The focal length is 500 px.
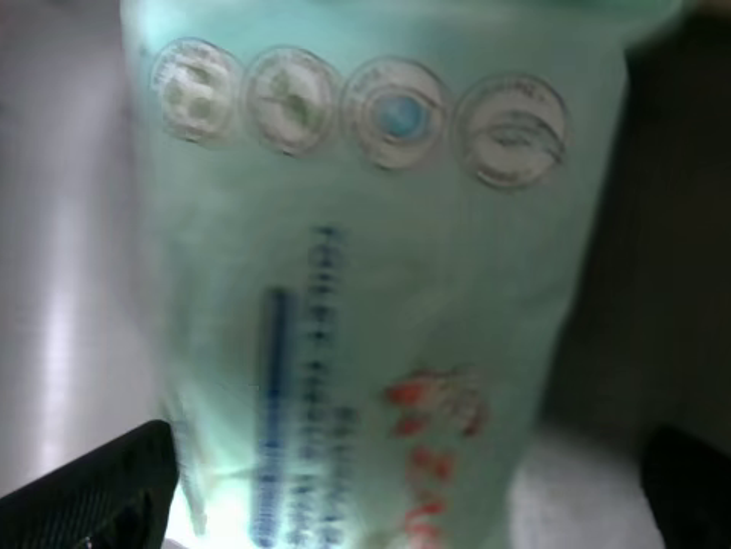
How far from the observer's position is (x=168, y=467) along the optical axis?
0.10m

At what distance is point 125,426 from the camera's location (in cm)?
12.1

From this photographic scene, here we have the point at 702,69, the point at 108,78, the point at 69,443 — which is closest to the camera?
the point at 702,69

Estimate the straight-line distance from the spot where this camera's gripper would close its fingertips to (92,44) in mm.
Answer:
98

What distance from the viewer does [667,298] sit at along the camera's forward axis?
0.08 metres

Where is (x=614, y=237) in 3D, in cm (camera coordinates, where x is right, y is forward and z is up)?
(4.4, 8.5, 0.7)

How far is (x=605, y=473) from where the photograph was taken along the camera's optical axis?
0.09 m

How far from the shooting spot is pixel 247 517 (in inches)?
3.46

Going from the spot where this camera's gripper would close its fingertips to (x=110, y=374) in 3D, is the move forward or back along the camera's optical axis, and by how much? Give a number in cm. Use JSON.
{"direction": "forward", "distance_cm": 2.5}

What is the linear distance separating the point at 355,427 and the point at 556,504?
4.7 centimetres

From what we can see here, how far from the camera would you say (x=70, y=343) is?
0.12m

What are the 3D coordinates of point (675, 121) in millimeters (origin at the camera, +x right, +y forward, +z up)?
(52, 79, 26)

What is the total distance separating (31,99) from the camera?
10.2 cm

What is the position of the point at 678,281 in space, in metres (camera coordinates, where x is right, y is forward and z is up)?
(0.056, 0.083, -0.001)

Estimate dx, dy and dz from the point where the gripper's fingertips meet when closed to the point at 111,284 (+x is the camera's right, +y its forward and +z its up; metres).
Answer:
(-0.064, 0.021, 0.032)

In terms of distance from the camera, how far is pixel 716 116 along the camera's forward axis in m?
0.08

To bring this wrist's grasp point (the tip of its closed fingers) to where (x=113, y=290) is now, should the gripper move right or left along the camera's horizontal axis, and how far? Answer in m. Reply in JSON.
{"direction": "left", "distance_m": 0.064}

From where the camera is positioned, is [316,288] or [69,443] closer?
[316,288]

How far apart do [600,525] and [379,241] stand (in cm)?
7.3

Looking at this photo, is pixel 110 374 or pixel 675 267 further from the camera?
pixel 110 374

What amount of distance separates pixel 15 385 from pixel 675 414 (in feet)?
0.47

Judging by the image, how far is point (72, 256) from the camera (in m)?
0.12

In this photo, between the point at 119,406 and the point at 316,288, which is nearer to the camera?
the point at 316,288

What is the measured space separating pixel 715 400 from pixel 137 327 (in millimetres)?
120

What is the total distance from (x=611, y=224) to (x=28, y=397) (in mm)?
134

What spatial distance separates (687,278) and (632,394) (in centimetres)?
2.4

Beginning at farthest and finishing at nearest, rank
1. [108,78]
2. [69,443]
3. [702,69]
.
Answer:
[69,443]
[108,78]
[702,69]
